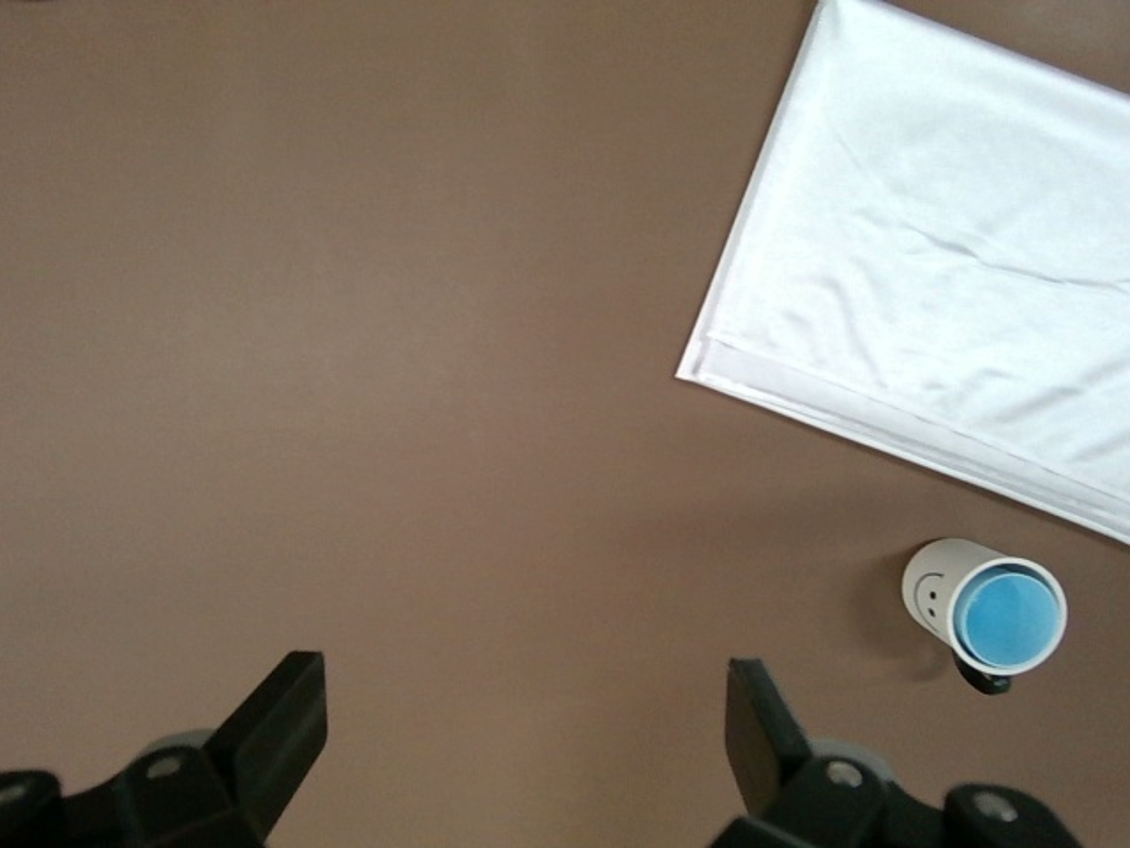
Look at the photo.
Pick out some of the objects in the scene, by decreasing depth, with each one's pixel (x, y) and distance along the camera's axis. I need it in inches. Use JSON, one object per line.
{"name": "white folded cloth", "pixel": [926, 258], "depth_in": 23.4}
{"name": "white mug", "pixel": [1000, 615], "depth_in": 20.6}

